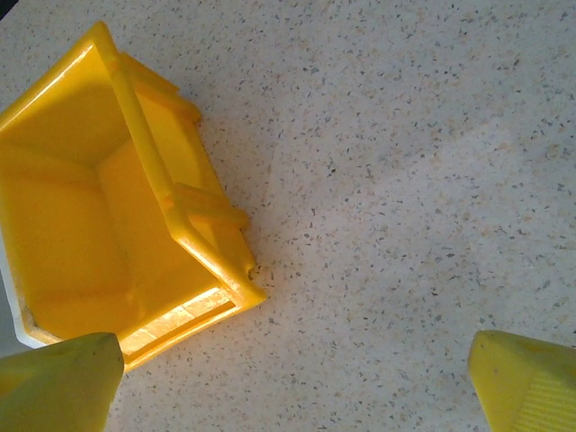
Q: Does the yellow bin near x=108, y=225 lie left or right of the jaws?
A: left
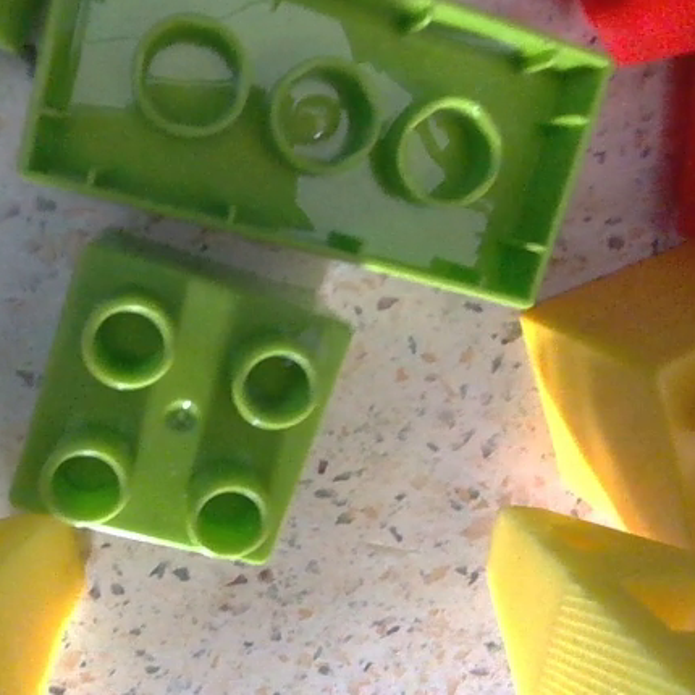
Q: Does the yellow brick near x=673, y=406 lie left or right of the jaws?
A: right
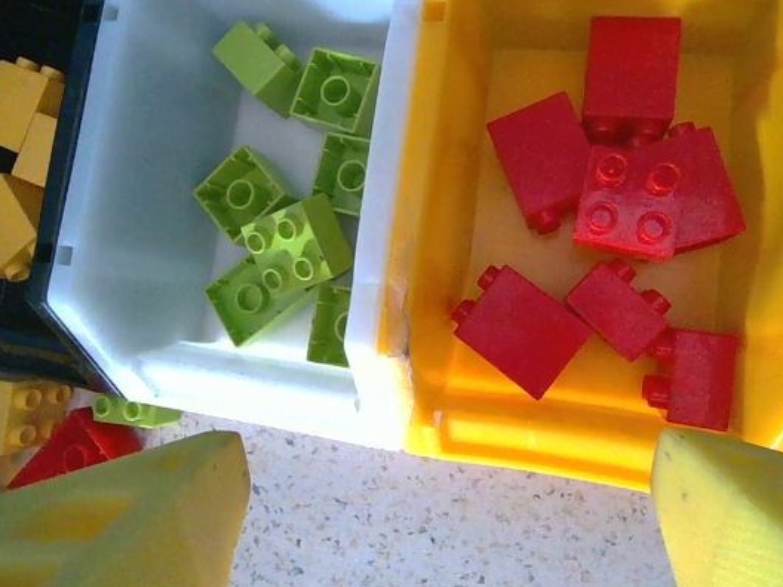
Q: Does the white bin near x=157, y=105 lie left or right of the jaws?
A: left
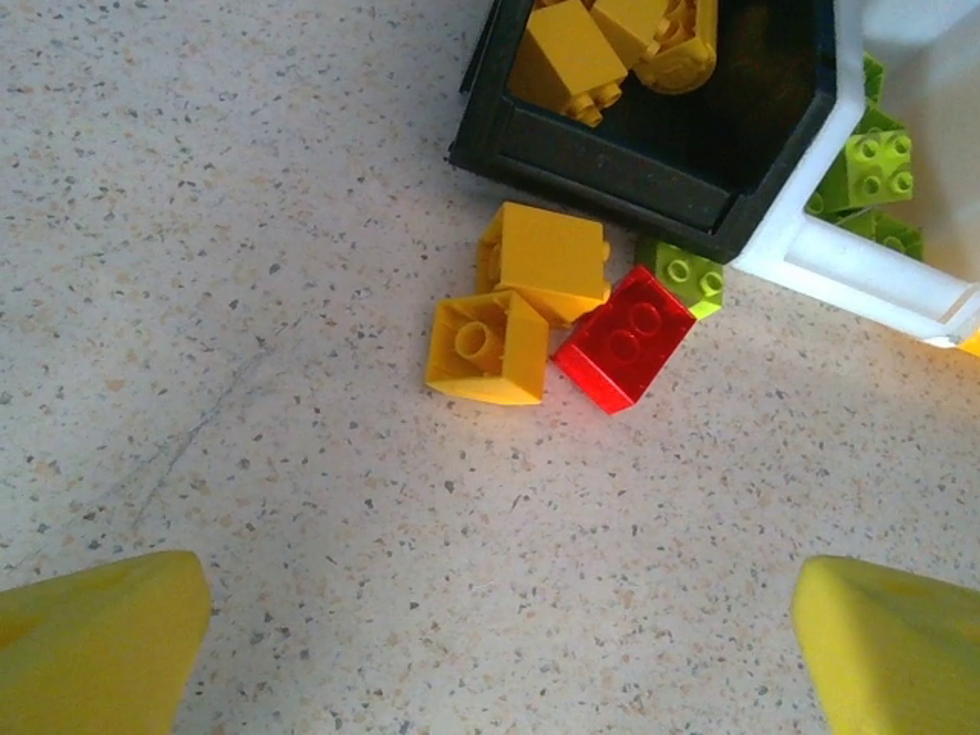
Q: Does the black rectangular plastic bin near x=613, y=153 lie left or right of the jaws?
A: right
